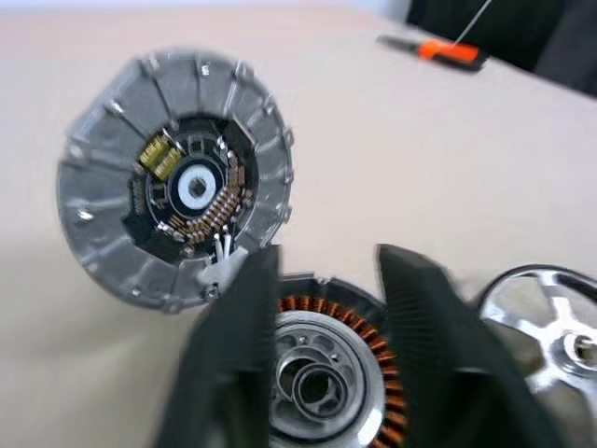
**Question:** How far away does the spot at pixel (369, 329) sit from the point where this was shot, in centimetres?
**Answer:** 15.7

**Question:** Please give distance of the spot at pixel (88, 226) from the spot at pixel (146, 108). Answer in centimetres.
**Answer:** 4.0

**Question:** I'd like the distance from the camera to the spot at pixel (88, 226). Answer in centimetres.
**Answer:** 10.6

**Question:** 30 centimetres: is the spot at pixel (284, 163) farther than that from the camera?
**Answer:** No

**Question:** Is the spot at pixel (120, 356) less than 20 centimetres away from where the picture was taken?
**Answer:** Yes

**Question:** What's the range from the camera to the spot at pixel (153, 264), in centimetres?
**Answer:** 12.8

